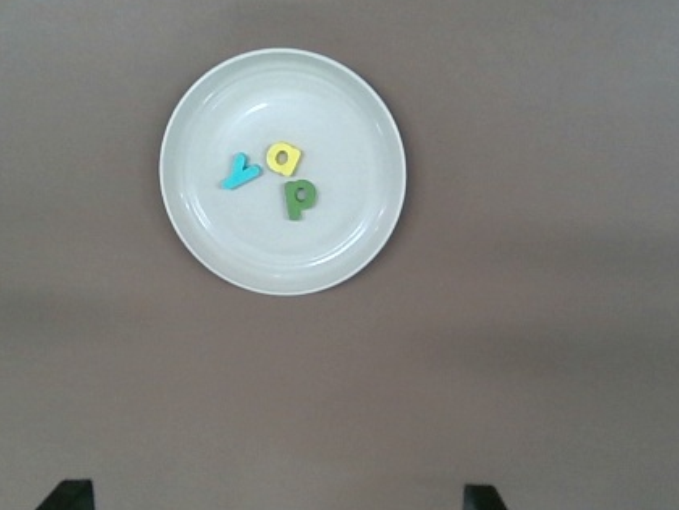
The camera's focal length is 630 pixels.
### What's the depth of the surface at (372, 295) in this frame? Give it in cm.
roughly 55.3 cm

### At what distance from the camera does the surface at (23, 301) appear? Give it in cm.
roughly 56.2 cm

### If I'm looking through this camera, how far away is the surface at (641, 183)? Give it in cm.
roughly 52.3 cm

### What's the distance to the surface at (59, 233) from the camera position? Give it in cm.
roughly 54.4 cm

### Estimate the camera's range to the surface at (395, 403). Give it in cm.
roughly 57.9 cm

